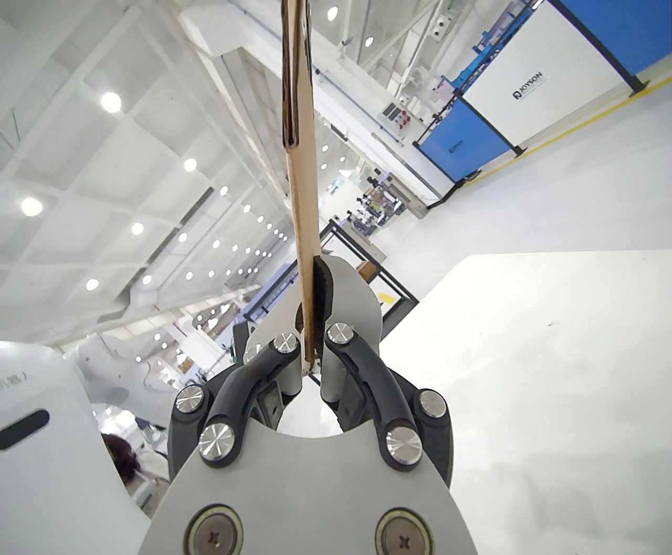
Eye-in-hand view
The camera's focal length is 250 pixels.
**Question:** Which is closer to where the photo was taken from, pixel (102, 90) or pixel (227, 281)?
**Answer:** pixel (102, 90)

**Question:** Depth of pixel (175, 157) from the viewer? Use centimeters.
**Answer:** 387 cm

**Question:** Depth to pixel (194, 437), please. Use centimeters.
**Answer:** 6 cm

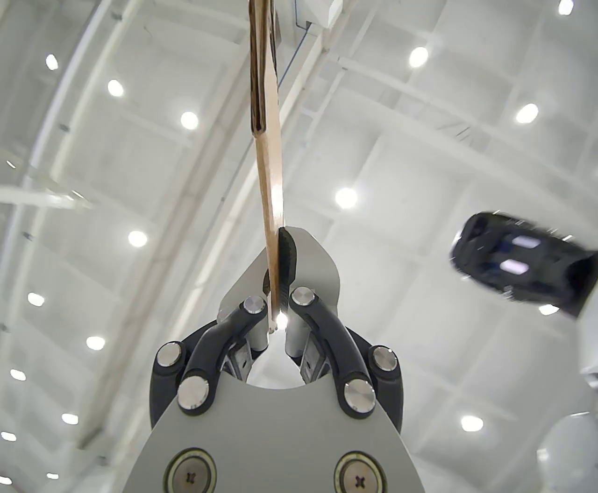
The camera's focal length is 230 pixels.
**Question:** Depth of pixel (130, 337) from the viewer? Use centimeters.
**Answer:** 318 cm

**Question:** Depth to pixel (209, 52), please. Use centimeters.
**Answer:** 277 cm

